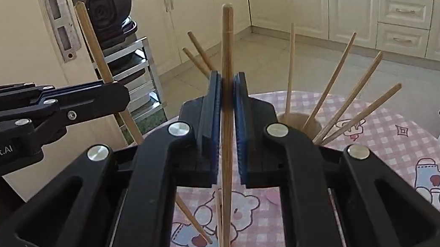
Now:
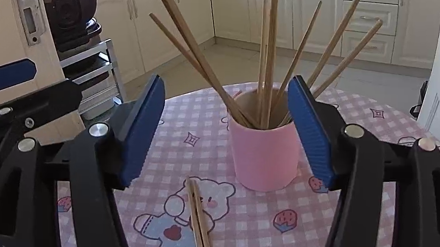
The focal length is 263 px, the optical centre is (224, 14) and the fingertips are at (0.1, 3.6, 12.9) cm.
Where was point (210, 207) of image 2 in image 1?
[235, 218]
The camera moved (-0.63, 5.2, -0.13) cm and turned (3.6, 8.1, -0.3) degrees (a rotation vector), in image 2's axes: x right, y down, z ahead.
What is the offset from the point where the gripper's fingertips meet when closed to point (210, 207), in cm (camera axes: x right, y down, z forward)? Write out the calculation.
Same point in image 1: (235, 218)
Lens distortion: too large to triangulate
Estimated depth ≈ 24.1 cm
Right of the camera ≈ -1.6 cm
Down from the camera ≈ 22.2 cm
From the fingertips = (right, down, depth) − fingertips = (-1.6, 22.2, 24.1) − (0.1, 3.6, 12.9) = (-1.7, 18.6, 11.2) cm
Between the fingers? no
